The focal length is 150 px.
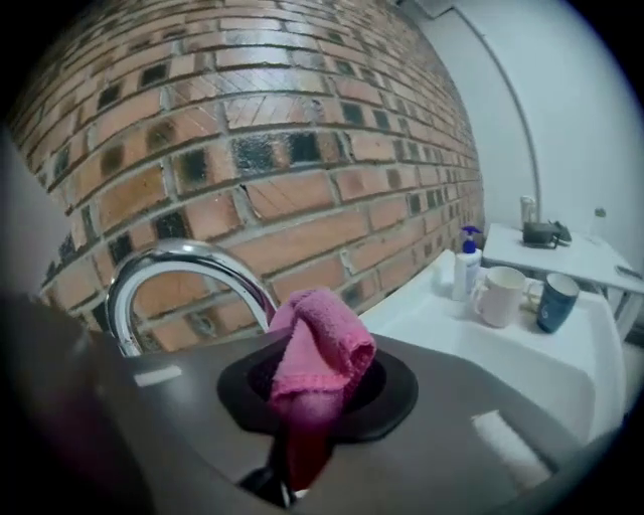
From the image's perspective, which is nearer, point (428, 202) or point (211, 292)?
point (211, 292)

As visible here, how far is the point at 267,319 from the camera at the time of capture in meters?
0.12

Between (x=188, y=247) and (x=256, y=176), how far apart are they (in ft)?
0.38

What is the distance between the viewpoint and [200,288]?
148mm

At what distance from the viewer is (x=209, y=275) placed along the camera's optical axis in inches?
3.57

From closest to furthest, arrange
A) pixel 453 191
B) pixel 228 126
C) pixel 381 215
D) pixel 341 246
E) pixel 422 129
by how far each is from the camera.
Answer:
pixel 228 126
pixel 341 246
pixel 381 215
pixel 422 129
pixel 453 191

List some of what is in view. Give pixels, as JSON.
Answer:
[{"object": "cloth", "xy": [317, 353]}, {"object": "curved faucet", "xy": [179, 258]}, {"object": "blue mug", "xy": [555, 303]}, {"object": "white mug", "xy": [498, 297]}, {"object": "soap bottle", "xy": [465, 265]}]

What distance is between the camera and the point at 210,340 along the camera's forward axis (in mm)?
160

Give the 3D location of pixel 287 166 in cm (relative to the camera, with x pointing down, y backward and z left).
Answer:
(-11.0, -17.3, 4.5)

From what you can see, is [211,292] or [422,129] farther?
[422,129]

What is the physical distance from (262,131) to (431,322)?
1.380 feet

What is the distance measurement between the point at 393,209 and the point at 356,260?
0.13 meters

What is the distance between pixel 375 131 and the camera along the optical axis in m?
0.23

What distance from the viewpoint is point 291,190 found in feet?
0.59

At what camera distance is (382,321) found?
268 mm

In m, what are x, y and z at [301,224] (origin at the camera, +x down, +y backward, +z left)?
(-0.039, -0.195, 0.029)

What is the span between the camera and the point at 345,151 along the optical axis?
0.21 m

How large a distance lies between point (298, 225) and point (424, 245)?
1.090 ft
